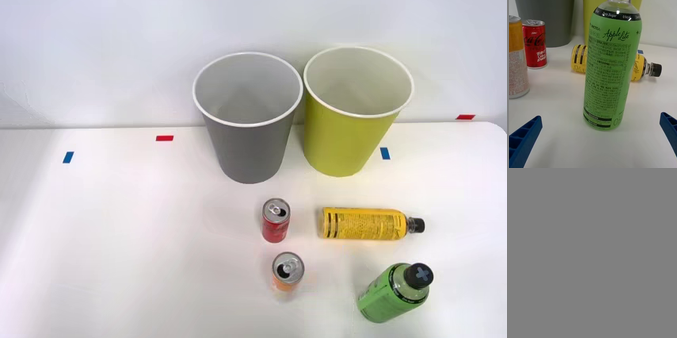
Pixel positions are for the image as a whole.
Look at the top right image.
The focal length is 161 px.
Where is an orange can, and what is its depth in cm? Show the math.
Position in the image: (514, 57)
Endpoints: (516, 16), (516, 97)
Size in pixels = 97 - 16 = 81 px
Actual size ~ 13.5 cm
Depth = focal length * actual size / size in pixels = 161 * 13.5 / 81 = 26.8 cm
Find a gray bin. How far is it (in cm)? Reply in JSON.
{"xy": [544, 2], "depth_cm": 44.1}
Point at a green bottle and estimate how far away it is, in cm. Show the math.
Position in the image: (613, 64)
Endpoints: (587, 45), (636, 53)
Size in pixels = sqrt((636 - 587)**2 + (53 - 45)**2) = 50 px
Actual size ~ 6.0 cm
Depth = focal length * actual size / size in pixels = 161 * 6.0 / 50 = 19.3 cm
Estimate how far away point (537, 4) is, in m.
0.440
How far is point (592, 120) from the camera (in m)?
0.231
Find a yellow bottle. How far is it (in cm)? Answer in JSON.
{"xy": [642, 65], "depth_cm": 35.0}
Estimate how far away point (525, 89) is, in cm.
28.7
